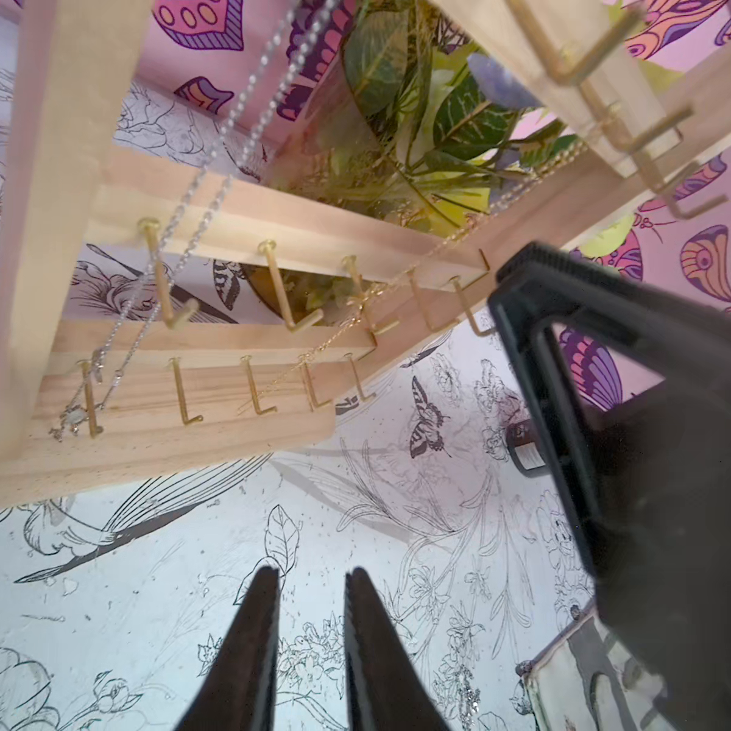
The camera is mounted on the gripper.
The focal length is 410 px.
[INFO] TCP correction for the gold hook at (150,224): 4.6cm to the left, then 6.8cm up
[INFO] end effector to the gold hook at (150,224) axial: 5.4cm
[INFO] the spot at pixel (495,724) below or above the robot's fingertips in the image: below
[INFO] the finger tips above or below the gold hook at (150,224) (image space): below
